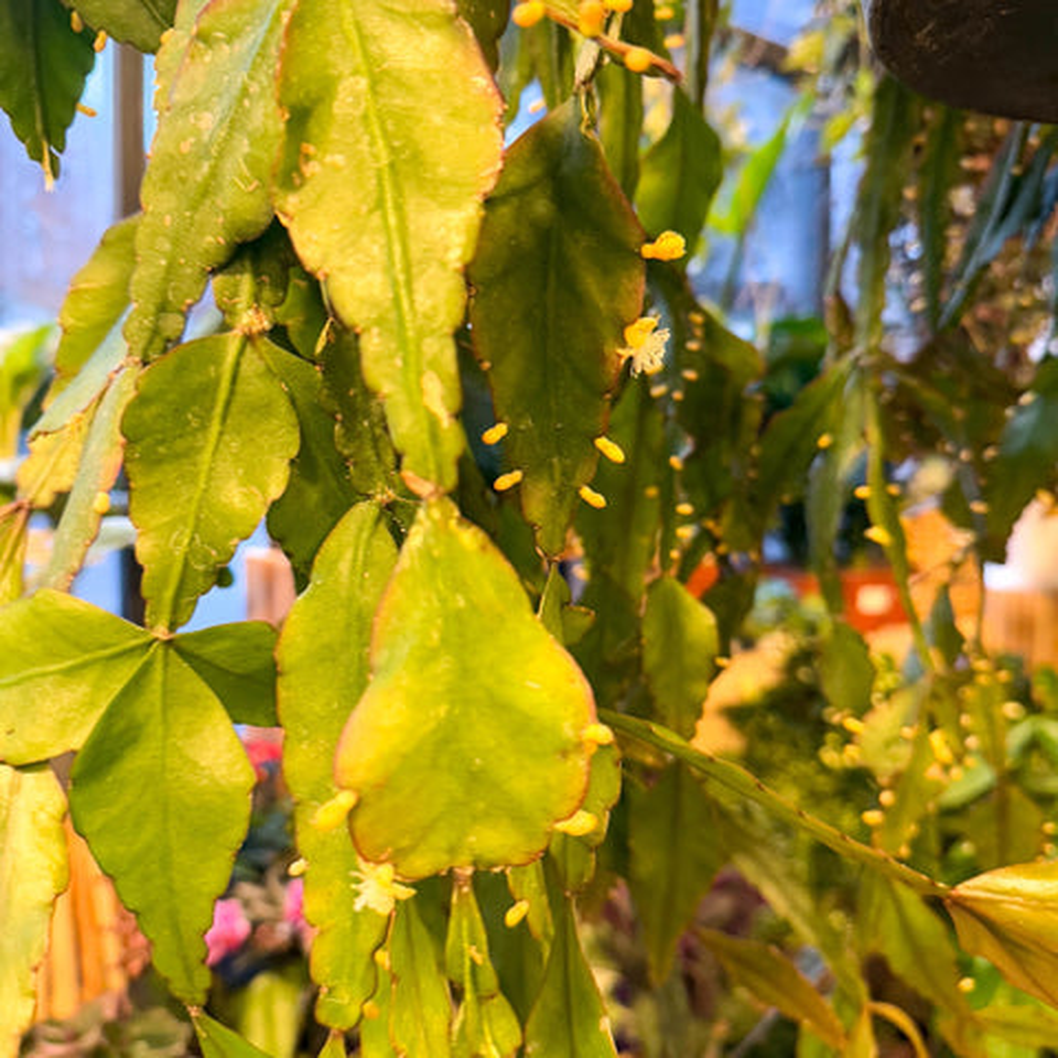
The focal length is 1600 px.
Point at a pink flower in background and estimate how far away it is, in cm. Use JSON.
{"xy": [225, 931], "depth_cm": 126.3}
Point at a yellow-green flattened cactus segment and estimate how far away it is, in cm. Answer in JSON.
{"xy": [463, 715], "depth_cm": 38.3}
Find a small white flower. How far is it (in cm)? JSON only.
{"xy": [644, 344], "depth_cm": 47.2}
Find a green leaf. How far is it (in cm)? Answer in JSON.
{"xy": [314, 743], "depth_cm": 43.3}
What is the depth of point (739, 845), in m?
0.786
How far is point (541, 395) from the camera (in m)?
0.454
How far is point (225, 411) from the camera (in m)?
0.459
